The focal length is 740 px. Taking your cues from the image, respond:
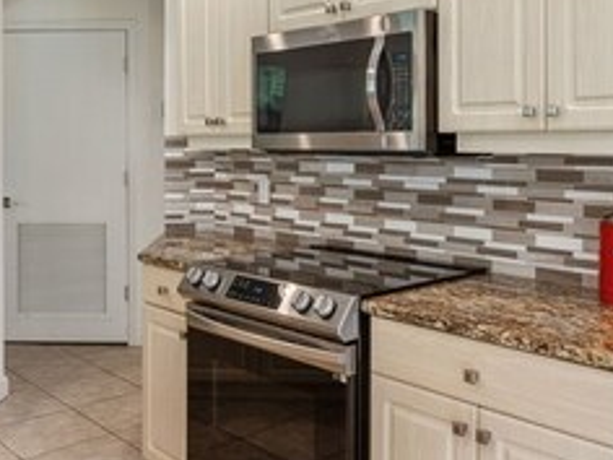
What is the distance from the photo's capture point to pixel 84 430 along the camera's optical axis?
136 inches

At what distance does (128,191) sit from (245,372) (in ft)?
8.43

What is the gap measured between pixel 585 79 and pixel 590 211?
479mm

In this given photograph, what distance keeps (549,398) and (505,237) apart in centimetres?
82

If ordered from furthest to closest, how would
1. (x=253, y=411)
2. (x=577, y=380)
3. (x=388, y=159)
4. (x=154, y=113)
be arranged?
(x=154, y=113) > (x=388, y=159) > (x=253, y=411) > (x=577, y=380)

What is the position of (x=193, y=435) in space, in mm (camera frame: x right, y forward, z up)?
(-379, 2551, -671)

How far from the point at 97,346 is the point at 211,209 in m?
1.67

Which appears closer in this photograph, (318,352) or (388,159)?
(318,352)

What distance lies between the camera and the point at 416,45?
2.14 meters

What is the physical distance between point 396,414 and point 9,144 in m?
3.55

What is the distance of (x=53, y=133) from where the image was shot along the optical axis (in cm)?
460

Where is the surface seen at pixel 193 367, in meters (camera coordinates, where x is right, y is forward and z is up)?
(-0.38, 2.51, -0.44)

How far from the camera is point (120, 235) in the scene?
15.2 ft

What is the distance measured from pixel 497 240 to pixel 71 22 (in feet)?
10.6

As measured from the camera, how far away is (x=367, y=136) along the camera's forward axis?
7.51 ft

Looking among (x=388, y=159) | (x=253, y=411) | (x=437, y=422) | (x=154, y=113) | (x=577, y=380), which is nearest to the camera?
(x=577, y=380)

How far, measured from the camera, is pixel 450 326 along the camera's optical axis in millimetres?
1814

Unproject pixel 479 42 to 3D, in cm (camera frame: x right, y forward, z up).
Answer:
(49, 205, 54)

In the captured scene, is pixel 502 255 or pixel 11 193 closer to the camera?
pixel 502 255

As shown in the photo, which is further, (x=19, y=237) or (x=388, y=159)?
(x=19, y=237)

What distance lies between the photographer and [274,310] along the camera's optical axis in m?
2.16

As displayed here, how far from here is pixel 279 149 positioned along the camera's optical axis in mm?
2605

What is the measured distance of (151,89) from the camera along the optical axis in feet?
14.9
